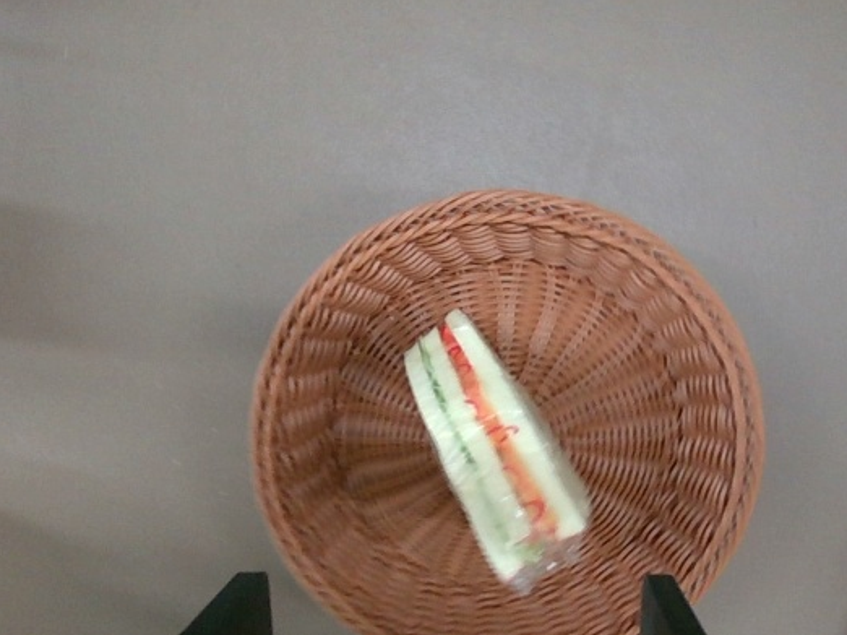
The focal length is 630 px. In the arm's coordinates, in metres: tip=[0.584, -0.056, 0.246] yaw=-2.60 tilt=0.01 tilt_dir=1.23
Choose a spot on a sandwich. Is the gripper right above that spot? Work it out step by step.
Sandwich: pixel (495, 447)
Going straight down, the gripper lands at: (484, 432)
Gap right in the image ≈ 0.006 m
Gap up in the image ≈ -0.006 m
Image right, in the arm's axes = (cos(yaw), sin(yaw)) = (cos(-2.60), sin(-2.60)) = (-0.857, -0.516)
Image up, in the arm's axes = (-sin(yaw), cos(yaw)) = (0.516, -0.857)
Move = gap right * image right + gap up * image up = 0.006 * (-0.857, -0.516) + (-0.006) * (0.516, -0.857) = (-0.008, 0.002) m
Target = tip + move = (0.584, -0.056) + (-0.008, 0.002) = (0.576, -0.054) m
Distance to move = sqrt((-0.008)^2 + 0.002^2) = 0.008 m
Lined up (within 0.02 m)? 0.008 < 0.02, so yes
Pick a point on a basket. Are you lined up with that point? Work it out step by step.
Basket: pixel (666, 392)
Going straight down, the gripper lands at: (484, 432)
Gap right in the image ≈ 0.110 m
Gap up in the image ≈ 0.005 m
Image right, in the arm's axes = (cos(yaw), sin(yaw)) = (cos(-2.60), sin(-2.60)) = (-0.857, -0.516)
Image up, in the arm's axes = (-sin(yaw), cos(yaw)) = (0.516, -0.857)
Move = gap right * image right + gap up * image up = 0.110 * (-0.857, -0.516) + 0.005 * (0.516, -0.857) = (-0.092, -0.061) m
Target = tip + move = (0.584, -0.056) + (-0.092, -0.061) = (0.492, -0.117) m
Distance to move = sqrt((-0.092)^2 + (-0.061)^2) = 0.110 m
Lined up (within 0.02 m)? 0.110 >= 0.02, so no
